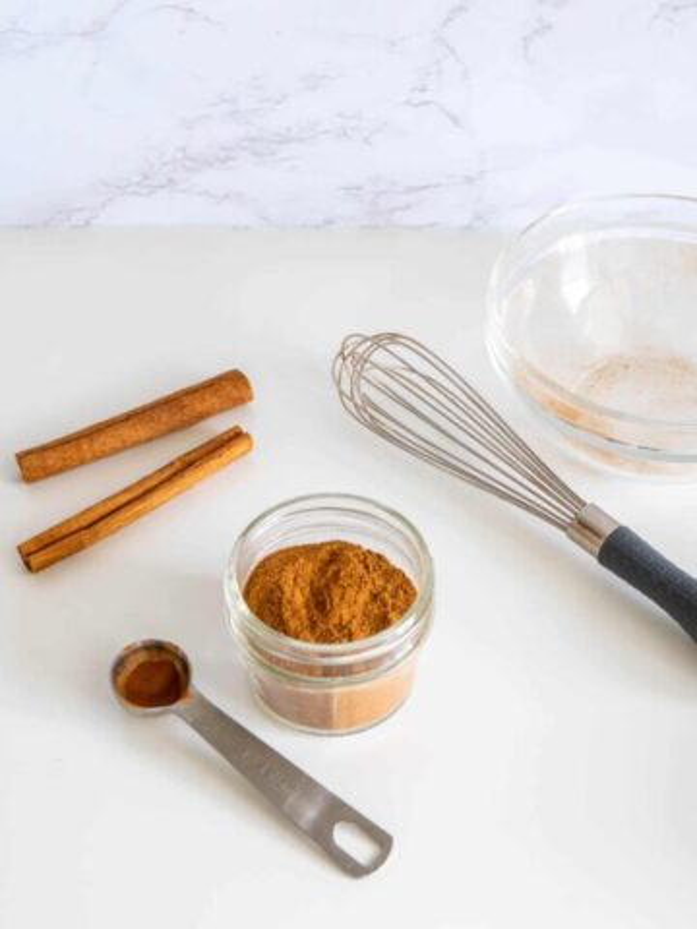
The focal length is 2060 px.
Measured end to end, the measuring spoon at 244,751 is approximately 4.4 in.
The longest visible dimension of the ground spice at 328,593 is 2.2 in.
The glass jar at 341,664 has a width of 2.6 in.
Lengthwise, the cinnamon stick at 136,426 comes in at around 3.7 in.
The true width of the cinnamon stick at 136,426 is 0.5 in.
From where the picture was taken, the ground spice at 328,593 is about 27.0 in away.
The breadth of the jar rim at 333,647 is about 2.7 in.
